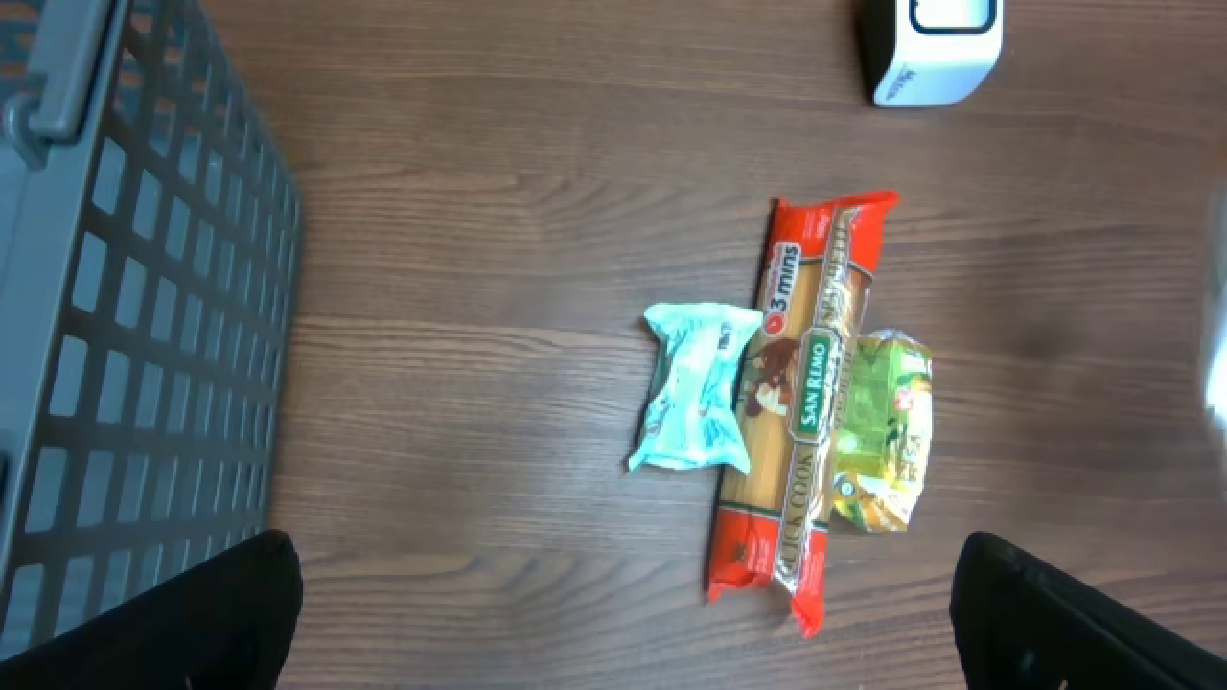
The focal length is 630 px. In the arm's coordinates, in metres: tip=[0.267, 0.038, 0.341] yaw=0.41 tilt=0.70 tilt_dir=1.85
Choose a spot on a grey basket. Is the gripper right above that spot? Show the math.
Grey basket: pixel (150, 192)
Where the gripper would land: (562, 514)
Gap right in the image ≈ -0.178 m
Gap up in the image ≈ 0.131 m
Image right, in the arm's axes = (cos(yaw), sin(yaw)) = (cos(0.41), sin(0.41)) = (0.917, 0.399)
Image up, in the arm's axes = (-sin(yaw), cos(yaw)) = (-0.399, 0.917)
Move = gap right · image right + gap up · image up = -0.178 · (0.917, 0.399) + 0.131 · (-0.399, 0.917) = (-0.215, 0.049) m
New position = tip + move = (0.267, 0.038) + (-0.215, 0.049) = (0.052, 0.087) m
Distance to move = √((-0.215)² + 0.049²) = 0.221 m
Lined up (within 0.02 m)? 0.221 ≥ 0.02, so no
